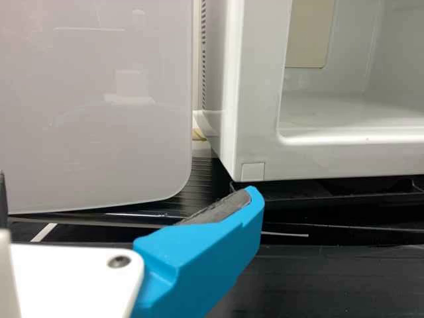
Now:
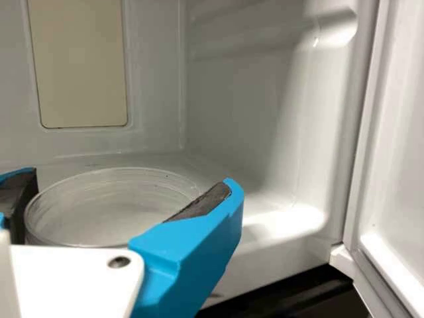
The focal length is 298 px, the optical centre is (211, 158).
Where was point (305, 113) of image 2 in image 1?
out of view
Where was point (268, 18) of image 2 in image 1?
out of view
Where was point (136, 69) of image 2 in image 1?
[340, 20]
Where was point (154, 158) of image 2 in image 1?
[343, 96]
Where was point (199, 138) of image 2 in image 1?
[387, 80]
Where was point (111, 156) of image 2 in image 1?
[306, 93]
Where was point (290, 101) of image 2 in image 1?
out of view
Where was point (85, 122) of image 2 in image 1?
[294, 64]
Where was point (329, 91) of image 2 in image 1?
out of view
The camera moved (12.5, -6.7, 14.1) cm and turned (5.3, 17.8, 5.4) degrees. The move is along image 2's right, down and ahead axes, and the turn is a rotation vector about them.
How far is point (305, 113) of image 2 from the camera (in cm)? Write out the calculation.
Same point in image 1: out of view, so can't triangulate
Estimated depth ≈ 23.2 cm
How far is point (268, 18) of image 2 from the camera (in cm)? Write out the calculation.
Same point in image 1: out of view, so can't triangulate
Estimated depth ≈ 25.9 cm
